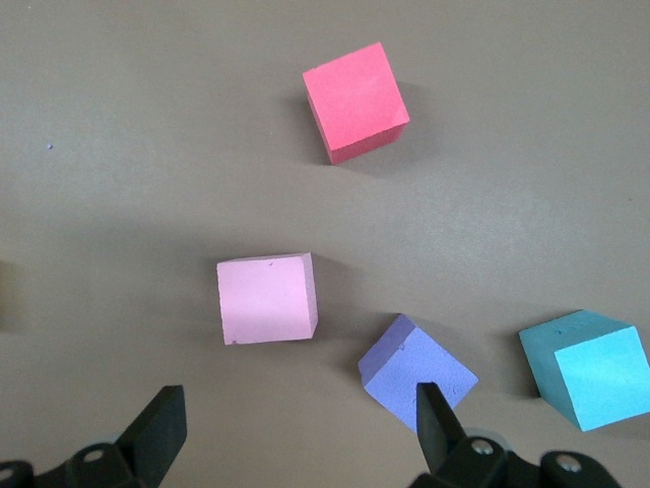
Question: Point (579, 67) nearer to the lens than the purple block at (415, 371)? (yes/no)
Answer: no

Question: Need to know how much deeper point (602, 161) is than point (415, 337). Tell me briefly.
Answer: Around 50 millimeters deeper.

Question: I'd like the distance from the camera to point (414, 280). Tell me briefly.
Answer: 334 millimeters or so.

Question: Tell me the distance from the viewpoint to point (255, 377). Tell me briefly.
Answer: Maybe 340 millimeters.

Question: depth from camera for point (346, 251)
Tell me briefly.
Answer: 336 millimeters, roughly.

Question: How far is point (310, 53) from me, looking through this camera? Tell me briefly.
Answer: Around 334 millimeters.

